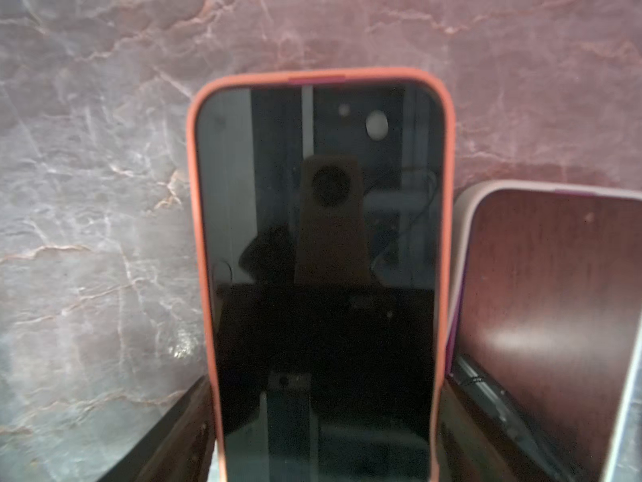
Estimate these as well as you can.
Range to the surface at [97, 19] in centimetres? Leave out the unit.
8.0
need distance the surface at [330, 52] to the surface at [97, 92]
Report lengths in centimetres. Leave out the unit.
7.4
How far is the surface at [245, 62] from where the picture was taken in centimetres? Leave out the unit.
8.5
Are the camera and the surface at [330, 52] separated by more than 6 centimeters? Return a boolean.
true
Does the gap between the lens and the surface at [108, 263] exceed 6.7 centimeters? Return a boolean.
true
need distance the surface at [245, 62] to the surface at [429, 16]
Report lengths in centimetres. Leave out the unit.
6.2
